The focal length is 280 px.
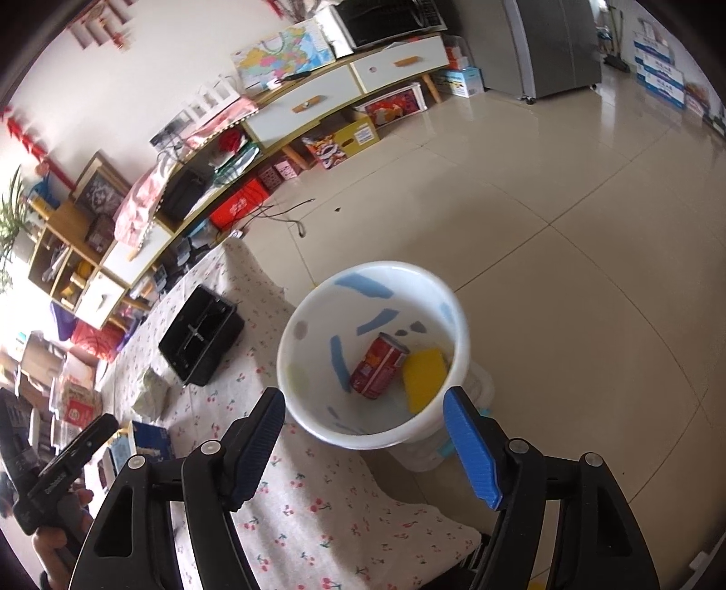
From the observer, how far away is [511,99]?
0.90 m

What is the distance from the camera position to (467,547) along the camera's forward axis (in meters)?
0.24

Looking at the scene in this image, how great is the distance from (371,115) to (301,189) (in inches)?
19.17

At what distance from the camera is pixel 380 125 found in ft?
3.54

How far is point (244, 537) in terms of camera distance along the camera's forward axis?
18.8cm

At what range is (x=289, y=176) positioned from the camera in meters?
1.13

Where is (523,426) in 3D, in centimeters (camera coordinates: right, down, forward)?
(28.3, 19.1, 41.6)

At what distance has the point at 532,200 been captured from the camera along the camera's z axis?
61.4 centimetres

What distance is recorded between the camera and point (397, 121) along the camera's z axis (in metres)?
1.08

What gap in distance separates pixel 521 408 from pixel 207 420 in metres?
0.49

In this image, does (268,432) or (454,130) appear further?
(454,130)

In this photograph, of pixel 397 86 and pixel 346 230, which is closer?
pixel 346 230

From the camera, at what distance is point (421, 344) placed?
0.41m

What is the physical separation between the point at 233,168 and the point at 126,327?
1127 millimetres

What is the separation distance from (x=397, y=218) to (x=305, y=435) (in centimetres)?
66.4

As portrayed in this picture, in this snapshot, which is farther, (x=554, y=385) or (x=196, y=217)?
(x=196, y=217)

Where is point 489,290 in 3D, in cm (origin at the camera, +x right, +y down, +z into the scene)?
(26.8, -6.3, 55.7)
